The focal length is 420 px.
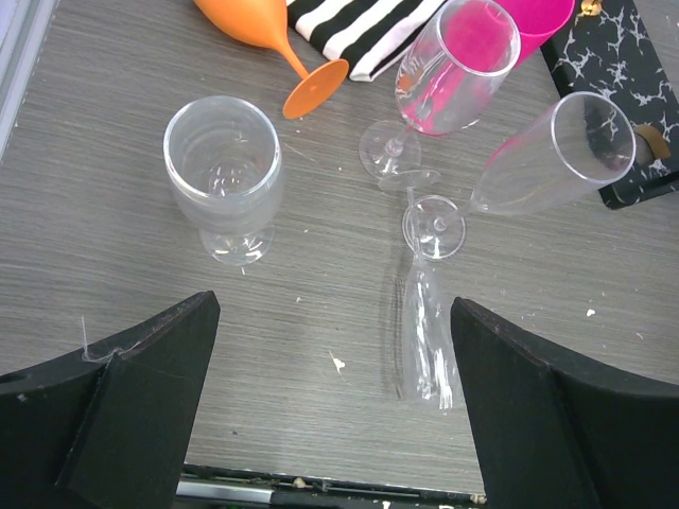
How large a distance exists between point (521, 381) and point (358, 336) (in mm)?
300

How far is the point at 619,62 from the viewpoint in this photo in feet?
1.594

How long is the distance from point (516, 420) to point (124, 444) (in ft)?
0.283

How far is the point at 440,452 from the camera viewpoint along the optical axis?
38.5 cm

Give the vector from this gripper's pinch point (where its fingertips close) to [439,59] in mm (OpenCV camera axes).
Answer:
(64, -139, 106)

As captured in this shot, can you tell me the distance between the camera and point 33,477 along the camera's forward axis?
0.207ft

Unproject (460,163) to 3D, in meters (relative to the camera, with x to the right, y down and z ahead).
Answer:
(0.129, -0.099, 0.442)

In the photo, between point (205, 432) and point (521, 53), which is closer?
point (521, 53)

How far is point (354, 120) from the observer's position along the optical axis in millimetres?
427

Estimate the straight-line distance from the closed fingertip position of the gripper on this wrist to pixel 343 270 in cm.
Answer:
24.7

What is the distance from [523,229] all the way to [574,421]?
0.406m

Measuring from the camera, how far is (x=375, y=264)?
1.326 ft

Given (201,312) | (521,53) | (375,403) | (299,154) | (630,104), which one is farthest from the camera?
(630,104)

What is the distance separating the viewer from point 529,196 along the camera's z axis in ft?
0.828

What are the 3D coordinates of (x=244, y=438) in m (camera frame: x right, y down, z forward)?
(-0.082, 0.156, 0.355)

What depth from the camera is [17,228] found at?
1.143 feet

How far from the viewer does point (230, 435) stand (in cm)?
35.3

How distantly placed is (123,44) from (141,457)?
1.387 feet

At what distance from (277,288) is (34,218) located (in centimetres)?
21.6

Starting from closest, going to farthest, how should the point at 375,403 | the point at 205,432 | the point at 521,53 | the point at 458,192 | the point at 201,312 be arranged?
1. the point at 201,312
2. the point at 521,53
3. the point at 205,432
4. the point at 375,403
5. the point at 458,192

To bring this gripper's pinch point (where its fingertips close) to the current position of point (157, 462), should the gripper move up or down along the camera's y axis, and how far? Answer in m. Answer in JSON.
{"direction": "down", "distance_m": 0.034}

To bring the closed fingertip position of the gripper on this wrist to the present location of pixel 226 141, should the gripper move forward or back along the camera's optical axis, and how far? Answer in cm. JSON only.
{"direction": "forward", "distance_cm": 9.2}

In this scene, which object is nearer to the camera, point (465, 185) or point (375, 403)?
point (375, 403)

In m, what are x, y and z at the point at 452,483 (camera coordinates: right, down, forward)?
(0.104, 0.210, 0.382)

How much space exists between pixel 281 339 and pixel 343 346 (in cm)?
5.7

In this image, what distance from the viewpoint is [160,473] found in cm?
10.3

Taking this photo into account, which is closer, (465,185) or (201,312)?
(201,312)
